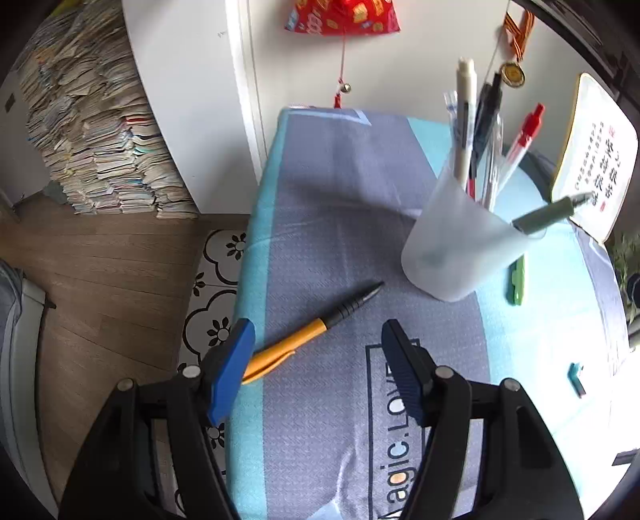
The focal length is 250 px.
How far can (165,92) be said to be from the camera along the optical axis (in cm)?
36.5

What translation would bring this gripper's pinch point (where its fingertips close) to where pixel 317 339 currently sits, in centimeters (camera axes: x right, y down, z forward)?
(-0.3, 1.6, 2.5)

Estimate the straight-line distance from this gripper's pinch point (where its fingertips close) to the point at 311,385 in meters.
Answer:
0.045

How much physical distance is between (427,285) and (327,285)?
73mm

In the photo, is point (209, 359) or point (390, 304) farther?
point (390, 304)

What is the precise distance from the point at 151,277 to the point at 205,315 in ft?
0.935

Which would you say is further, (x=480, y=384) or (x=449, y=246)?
(x=449, y=246)

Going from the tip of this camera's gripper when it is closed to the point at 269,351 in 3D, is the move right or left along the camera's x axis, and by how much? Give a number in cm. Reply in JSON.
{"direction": "left", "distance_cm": 3.3}

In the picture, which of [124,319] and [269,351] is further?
[124,319]

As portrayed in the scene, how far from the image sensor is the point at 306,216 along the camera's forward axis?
7.95 inches

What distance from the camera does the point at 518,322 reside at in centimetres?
16.3

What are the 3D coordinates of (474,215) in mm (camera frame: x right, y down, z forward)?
(73, -22, 100)

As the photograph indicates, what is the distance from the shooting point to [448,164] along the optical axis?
107 millimetres

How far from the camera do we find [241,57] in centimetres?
35.5

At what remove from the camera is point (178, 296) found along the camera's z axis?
2.296 feet

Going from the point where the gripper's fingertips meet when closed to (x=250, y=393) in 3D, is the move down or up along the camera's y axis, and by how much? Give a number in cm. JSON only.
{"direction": "down", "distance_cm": 4.9}

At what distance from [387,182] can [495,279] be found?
0.461 ft

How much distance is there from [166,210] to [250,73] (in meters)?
0.667

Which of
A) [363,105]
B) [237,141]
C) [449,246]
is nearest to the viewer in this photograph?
[449,246]

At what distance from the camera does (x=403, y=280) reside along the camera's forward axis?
179mm

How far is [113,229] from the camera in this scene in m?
0.821

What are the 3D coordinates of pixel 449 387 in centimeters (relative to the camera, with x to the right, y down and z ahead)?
(4.2, 4.2, 6.6)

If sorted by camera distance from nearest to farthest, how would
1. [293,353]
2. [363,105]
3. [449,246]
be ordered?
[449,246] → [293,353] → [363,105]

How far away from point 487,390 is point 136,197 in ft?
3.791

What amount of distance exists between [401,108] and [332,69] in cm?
18.7

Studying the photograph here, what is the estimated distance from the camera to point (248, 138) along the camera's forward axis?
0.515m

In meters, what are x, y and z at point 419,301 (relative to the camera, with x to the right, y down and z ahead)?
(0.073, 0.030, 0.171)
